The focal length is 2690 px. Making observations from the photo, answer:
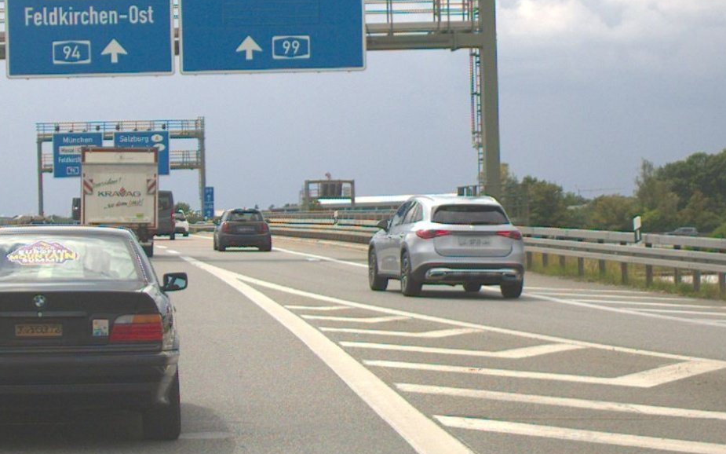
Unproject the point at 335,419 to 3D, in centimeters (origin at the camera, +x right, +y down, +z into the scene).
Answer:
(-19, 134, 1889)

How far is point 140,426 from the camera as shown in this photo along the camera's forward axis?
15.7m

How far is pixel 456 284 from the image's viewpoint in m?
42.2

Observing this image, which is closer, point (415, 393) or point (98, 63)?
point (415, 393)

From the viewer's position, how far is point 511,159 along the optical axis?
77.5m

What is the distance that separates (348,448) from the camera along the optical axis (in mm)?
16554

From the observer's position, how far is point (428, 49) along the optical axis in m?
77.3

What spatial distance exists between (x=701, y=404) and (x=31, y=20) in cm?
5725

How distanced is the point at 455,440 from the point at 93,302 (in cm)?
313

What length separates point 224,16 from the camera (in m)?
76.2

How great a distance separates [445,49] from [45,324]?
62.8 meters

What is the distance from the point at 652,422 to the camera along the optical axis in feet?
60.7

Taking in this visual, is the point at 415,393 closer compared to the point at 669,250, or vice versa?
the point at 415,393

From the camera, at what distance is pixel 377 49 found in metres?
76.7

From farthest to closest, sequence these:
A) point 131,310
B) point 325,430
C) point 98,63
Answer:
1. point 98,63
2. point 325,430
3. point 131,310

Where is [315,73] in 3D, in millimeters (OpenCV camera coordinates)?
(-1365, -4347, 76592)

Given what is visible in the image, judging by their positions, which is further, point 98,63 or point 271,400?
point 98,63

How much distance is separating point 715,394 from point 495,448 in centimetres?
495

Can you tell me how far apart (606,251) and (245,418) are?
118 ft

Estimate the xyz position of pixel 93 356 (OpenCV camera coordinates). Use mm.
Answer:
(-1486, 710, 14750)

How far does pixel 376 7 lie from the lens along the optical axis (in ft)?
251

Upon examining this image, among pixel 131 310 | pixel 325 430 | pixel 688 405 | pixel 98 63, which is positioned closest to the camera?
pixel 131 310

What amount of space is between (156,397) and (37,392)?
0.66 meters
